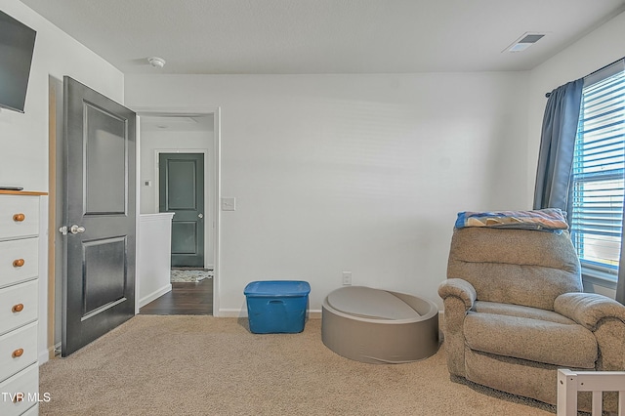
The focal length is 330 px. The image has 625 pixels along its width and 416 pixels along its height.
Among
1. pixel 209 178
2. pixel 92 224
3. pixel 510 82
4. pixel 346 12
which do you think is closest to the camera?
pixel 346 12

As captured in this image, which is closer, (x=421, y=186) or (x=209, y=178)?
(x=421, y=186)

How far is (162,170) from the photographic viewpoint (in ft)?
18.6

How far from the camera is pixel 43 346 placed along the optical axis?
2.28 metres

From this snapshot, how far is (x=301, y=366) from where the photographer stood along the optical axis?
7.33 ft

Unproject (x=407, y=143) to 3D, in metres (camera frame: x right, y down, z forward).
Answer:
(0.94, -0.64, 3.21)

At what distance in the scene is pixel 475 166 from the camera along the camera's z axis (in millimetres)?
3209

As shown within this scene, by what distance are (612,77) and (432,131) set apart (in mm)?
1321

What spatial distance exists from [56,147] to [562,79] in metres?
4.04

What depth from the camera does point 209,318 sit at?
10.5 ft

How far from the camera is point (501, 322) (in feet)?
6.02

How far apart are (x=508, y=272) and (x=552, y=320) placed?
0.49 m

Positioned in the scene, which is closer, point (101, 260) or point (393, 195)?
point (101, 260)

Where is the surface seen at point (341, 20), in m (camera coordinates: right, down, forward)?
(0.20, -1.30, 2.26)

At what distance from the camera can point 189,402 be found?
5.97 ft

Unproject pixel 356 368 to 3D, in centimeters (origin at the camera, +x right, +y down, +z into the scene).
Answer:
(30, 109, 221)

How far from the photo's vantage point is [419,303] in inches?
108

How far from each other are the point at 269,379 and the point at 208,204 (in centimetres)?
404

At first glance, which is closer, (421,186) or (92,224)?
(92,224)

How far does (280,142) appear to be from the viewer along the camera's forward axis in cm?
324

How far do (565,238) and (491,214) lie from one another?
502 mm

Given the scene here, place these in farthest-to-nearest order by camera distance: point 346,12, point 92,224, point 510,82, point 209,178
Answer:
1. point 209,178
2. point 510,82
3. point 92,224
4. point 346,12

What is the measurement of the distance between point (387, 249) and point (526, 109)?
6.33ft
